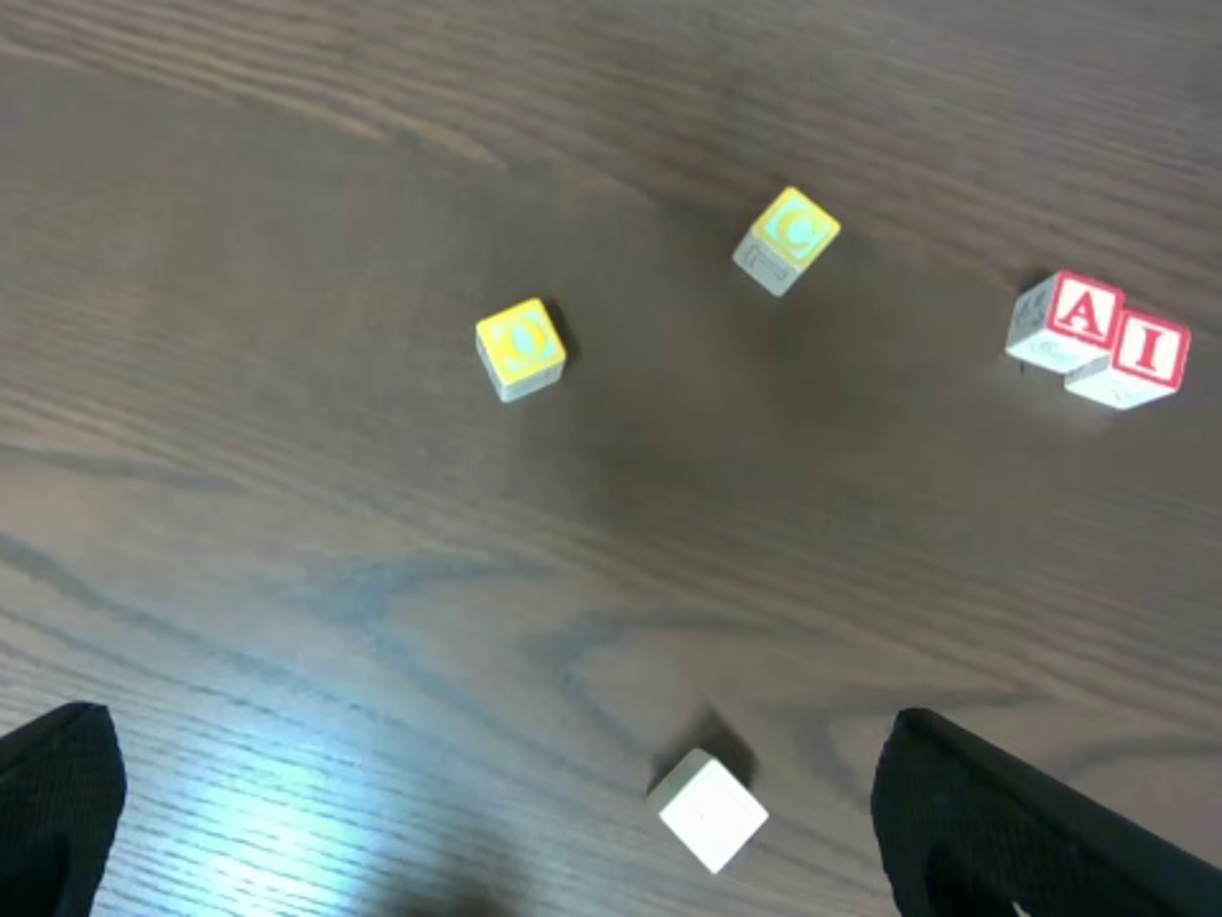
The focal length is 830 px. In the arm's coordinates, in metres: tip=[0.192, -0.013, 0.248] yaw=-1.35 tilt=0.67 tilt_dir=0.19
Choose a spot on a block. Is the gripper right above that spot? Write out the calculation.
Block: pixel (701, 801)
Going straight down, the gripper lands at: (474, 672)
Error right in the picture ≈ 0.086 m
Error up in the picture ≈ -0.046 m
Picture right, in the arm's axes = (cos(yaw), sin(yaw)) = (cos(-1.35), sin(-1.35)) = (0.219, -0.976)
Picture up, in the arm's axes = (-sin(yaw), cos(yaw)) = (0.976, 0.219)
Move = error right × picture right + error up × picture up = 0.086 × (0.219, -0.976) + (-0.046) × (0.976, 0.219) = (-0.026, -0.094) m
Goal = tip + move = (0.192, -0.013) + (-0.026, -0.094) = (0.166, -0.107) m
Length of the move = √((-0.026)² + (-0.094)²) = 0.098 m
Lined up (within 0.02 m)? 0.098 ≥ 0.02, so no
